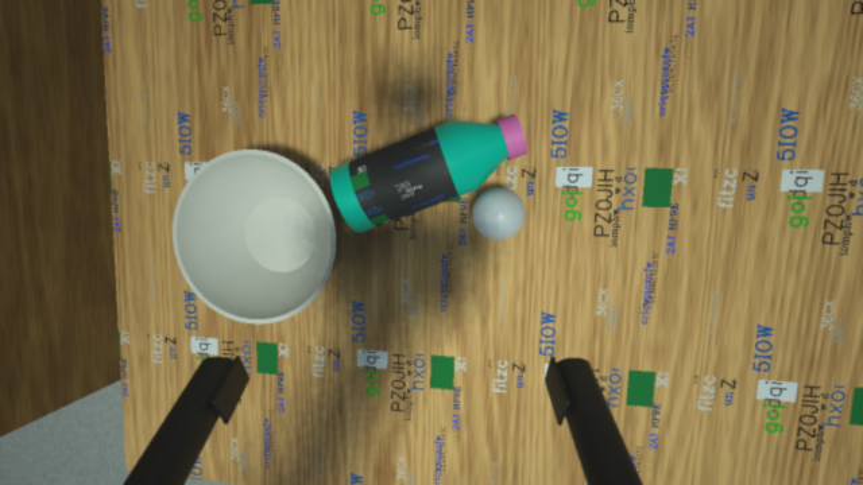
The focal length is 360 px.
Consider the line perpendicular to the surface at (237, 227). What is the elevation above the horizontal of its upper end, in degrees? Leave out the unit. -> 45
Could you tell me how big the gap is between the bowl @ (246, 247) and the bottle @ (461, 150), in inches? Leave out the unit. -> 0.4
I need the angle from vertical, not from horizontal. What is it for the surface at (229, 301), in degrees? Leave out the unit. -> 31
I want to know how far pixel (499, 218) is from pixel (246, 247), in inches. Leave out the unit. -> 8.7
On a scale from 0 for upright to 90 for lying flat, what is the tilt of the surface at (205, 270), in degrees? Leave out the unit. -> 34
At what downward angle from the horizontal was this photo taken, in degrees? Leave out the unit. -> 81
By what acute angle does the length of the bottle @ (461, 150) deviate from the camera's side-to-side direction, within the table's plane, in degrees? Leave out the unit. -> 20
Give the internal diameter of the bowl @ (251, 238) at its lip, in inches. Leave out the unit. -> 5.0
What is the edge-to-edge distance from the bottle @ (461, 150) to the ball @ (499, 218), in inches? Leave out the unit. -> 0.2
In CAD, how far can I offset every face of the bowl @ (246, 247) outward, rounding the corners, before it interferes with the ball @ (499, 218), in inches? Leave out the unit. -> 4.1
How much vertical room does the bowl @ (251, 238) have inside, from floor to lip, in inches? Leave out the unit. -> 1.6
